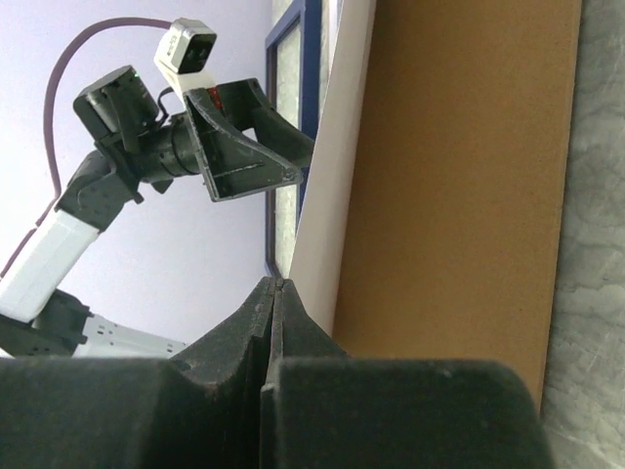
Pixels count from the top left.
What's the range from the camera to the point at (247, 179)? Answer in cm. It's roughly 38.2 cm from the lens.
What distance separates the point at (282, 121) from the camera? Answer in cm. Depth: 43.7 cm.
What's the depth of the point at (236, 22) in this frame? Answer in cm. Depth: 82.3 cm.
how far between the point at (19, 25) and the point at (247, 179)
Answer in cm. They're about 68.1 cm apart.
